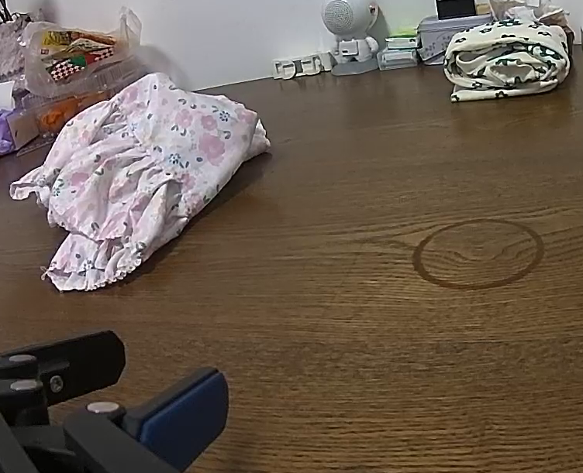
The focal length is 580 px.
Operator: How distant is point (164, 230) from point (428, 238)? (Unit: millimeters) Number only.
Robot: 205
Operator: Estimate the distance from the camera to point (478, 224). (Unit: millimeters) Number only.
Robot: 358
Operator: Give me the range from the camera to point (428, 238). (Unit: millimeters) Number only.
Robot: 359
Operator: Depth to point (316, 278), please. (Unit: millimeters) Number only.
Robot: 351
Operator: How much is the distance from point (478, 224) to point (316, 278)? (Unit: millimeters) Number only.
Robot: 110
Operator: Can you estimate how far point (577, 468) is from point (398, 18)? (Unit: millimeters) Number only.
Robot: 773
Operator: From the camera's point of view, which is nearer: point (164, 230) or point (268, 289)?
Robot: point (268, 289)
Operator: Could you check which is nearer to the camera, point (577, 468) or point (398, 18)?
Robot: point (577, 468)
